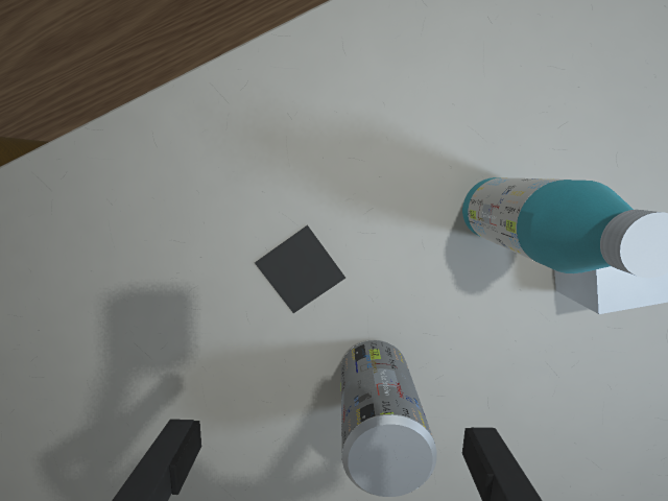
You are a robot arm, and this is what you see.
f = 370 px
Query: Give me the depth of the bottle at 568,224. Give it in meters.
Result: 0.197 m
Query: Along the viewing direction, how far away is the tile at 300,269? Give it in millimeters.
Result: 349 mm
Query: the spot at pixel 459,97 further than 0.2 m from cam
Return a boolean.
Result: true
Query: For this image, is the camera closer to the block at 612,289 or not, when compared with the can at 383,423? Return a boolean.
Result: false
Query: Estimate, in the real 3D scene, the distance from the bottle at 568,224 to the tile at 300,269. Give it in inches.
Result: 8.7 in
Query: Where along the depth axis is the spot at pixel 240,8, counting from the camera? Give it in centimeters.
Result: 96.4 cm
